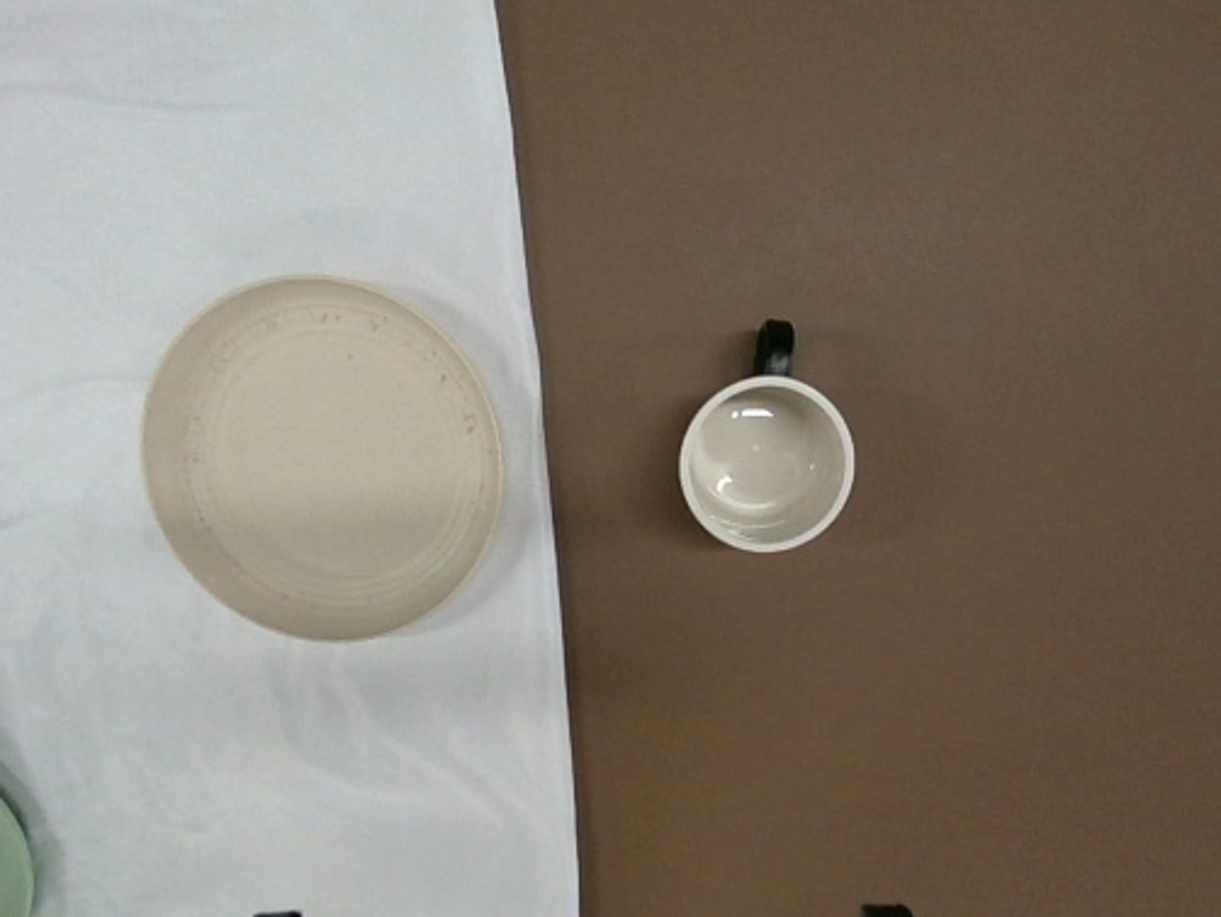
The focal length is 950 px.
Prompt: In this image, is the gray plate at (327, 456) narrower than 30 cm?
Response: Yes.

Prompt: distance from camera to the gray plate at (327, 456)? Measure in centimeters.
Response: 58.6

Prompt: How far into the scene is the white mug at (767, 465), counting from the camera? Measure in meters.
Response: 0.585

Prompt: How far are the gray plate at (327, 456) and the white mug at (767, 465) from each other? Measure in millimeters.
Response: 274

